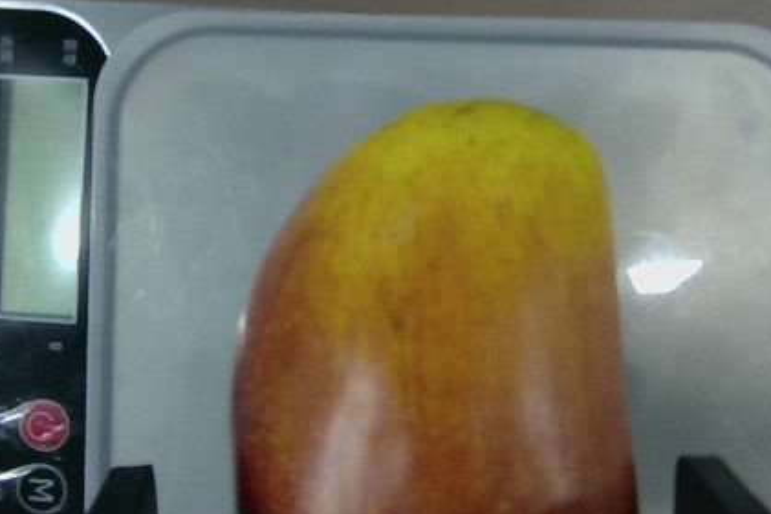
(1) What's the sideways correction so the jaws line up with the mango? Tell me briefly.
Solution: For the mango: 2 millimetres right.
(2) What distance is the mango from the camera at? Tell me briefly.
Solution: About 120 millimetres.
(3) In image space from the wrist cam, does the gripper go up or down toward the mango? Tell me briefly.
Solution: Up.
